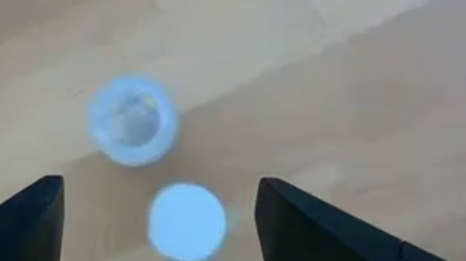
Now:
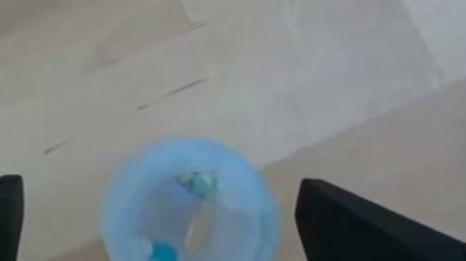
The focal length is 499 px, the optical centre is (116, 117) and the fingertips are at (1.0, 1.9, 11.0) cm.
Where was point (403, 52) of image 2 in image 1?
[305, 23]
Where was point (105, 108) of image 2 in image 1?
[103, 68]
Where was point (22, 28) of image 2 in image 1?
[48, 20]
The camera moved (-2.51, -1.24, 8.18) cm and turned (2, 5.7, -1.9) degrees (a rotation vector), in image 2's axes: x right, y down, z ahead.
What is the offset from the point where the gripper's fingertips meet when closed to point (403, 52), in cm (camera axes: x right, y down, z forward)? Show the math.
Same point in image 1: (305, 23)
Lens distortion: small
Corrected for the turn = (305, 23) rotated by (-2, -5.7, 1.9) degrees = (252, 49)
Parallax in x = 252 - 403 = -151 px
Pixels from centre = 252 - 116 = 136 px
Depth = (focal length · move right - pixels from centre · move ahead) / parallax = (499 · (-2.51) - 136 · 8.18) / (-151) = (-1252.49 - 1112.48) / (-151) = -2364.97 / (-151) = 15.7 cm
Right of the camera = (x - centre x) · depth / focal length = (403 - 116) · 15.7 / 499 = 9.0 cm
Down from the camera = (y - centre y) · depth / focal length = (52 - 117) · 15.7 / 499 = -2.0 cm
Offset = (right, down, depth) - fingertips = (9.0, -2.0, 15.7) - (1.0, 1.9, 11.0) = (8.0, -3.9, 4.7) cm
If I closed now, would that point be between the fingertips? no
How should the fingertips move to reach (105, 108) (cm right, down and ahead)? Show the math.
Same point in image 1: (103, 68)
Lens distortion: small
Corrected for the turn = (103, 68) rotated by (-2, -5.7, 1.9) degrees = (54, 84)
Parallax in x = 54 - 105 = -51 px
Pixels from centre = 54 - 116 = -62 px
Depth = (focal length · move right - pixels from centre · move ahead) / parallax = (499 · (-2.51) - (-62) · 8.18) / (-51) = (-1252.49 - (-507.16)) / (-51) = -745.33 / (-51) = 14.6 cm
Right of the camera = (x - centre x) · depth / focal length = (105 - 116) · 14.6 / 499 = -0.3 cm
Down from the camera = (y - centre y) · depth / focal length = (108 - 117) · 14.6 / 499 = -0.3 cm
Offset = (right, down, depth) - fingertips = (-0.3, -0.3, 14.6) - (1.0, 1.9, 11.0) = (-1.3, -2.2, 3.6) cm
If I closed now, would that point be between the fingertips? no
